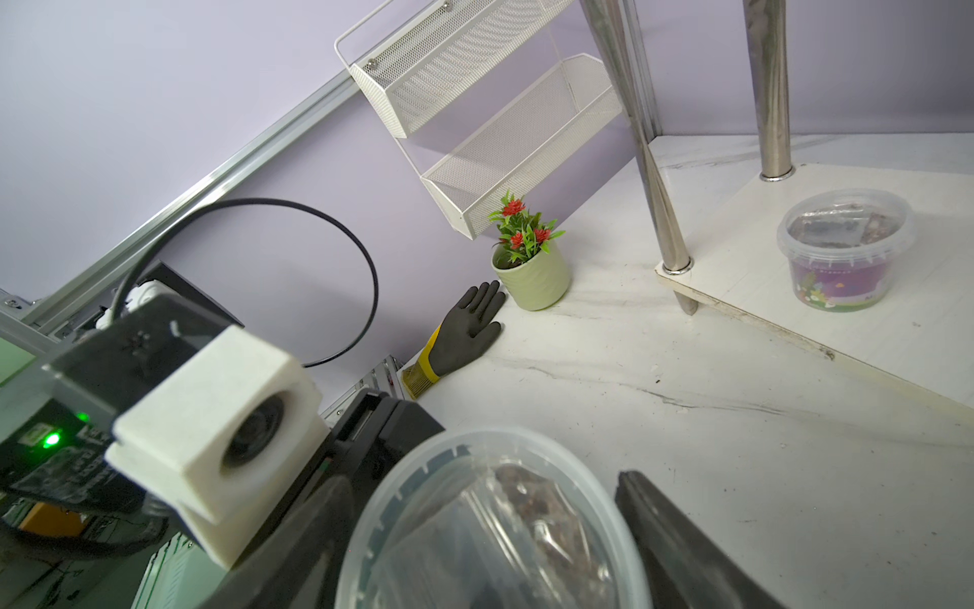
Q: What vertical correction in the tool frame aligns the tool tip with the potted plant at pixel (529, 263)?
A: 89 mm down
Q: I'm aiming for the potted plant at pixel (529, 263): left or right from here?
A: right
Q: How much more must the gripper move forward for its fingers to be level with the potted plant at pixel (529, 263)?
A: 394 mm
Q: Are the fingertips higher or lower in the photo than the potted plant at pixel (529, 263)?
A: lower
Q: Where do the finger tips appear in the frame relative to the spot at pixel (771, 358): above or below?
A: below
